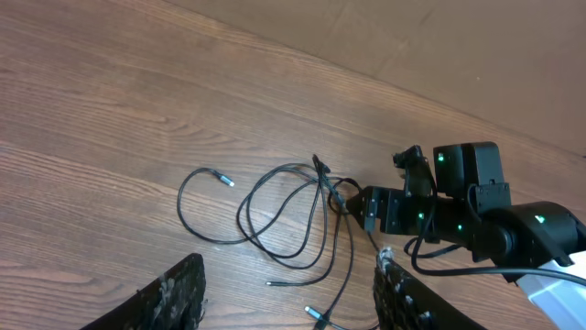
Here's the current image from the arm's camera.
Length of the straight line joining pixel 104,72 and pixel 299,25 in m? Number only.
0.39
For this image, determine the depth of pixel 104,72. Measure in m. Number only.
0.54
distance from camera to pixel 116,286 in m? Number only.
0.45
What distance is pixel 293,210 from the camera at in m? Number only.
0.56
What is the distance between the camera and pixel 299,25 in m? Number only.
0.62
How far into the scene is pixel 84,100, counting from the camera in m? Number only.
0.52
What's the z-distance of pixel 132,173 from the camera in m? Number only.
0.50
